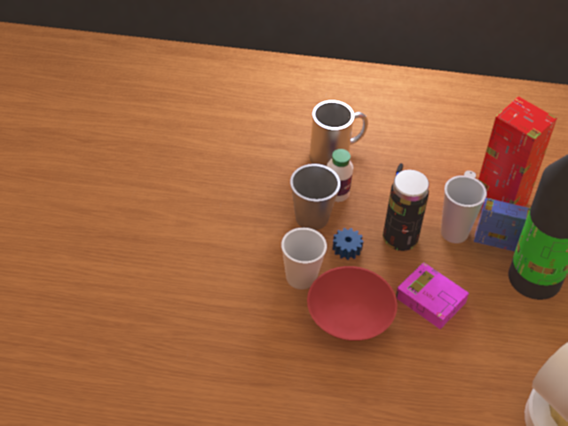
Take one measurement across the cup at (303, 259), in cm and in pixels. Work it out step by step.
Real span ≈ 9.7 cm
Edge pixels: (303, 228), (303, 288)
Span in the image = 288 − 228 = 60 px
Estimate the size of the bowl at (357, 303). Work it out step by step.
Real span ≈ 13.9 cm
Edge pixels: (307, 303), (397, 303)
Span in the image = 397 − 307 = 90 px
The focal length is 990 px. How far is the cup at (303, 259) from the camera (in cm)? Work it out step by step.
Distance from the camera = focal length × real span ÷ span in the image = 990 × 9.7 ÷ 60 = 160.1 cm
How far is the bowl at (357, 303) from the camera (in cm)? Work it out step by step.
Distance from the camera = focal length × real span ÷ span in the image = 990 × 13.9 ÷ 90 = 152.9 cm
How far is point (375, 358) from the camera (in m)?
1.50
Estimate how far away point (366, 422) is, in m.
1.43
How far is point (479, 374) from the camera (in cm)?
149.2
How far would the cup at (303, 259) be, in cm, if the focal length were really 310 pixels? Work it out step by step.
Distance from the camera = focal length × real span ÷ span in the image = 310 × 9.7 ÷ 60 = 50.1 cm
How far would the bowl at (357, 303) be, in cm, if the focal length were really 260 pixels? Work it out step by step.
Distance from the camera = focal length × real span ÷ span in the image = 260 × 13.9 ÷ 90 = 40.2 cm
